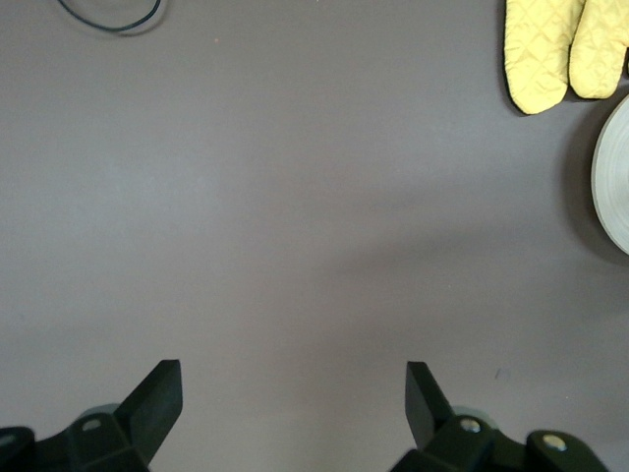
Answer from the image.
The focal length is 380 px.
[request] Find the distance between point (187, 441) and the camera. (Unit: millimetres)
[reply] 601 millimeters.
[request] Distance of point (439, 26) from the lens (millimetres)?
[reply] 562 millimeters.
[request] Could you estimate how far point (287, 265) is from the camera (millimetres)?
[reply] 581 millimeters.
[request] At what distance from the camera does point (80, 58) appear (millimetres)?
[reply] 521 millimeters.
[request] What distance is point (205, 23) from the camera at (millimetres)?
[reply] 531 millimeters.
[request] distance from point (80, 58) to point (108, 57) (millimetres)?
[reply] 38 millimeters.
